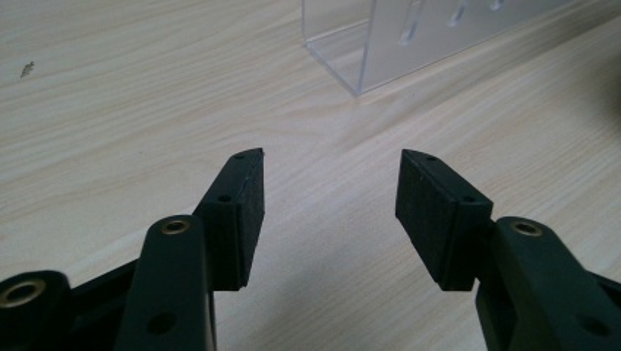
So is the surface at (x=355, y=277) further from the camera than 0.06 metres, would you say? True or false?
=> true
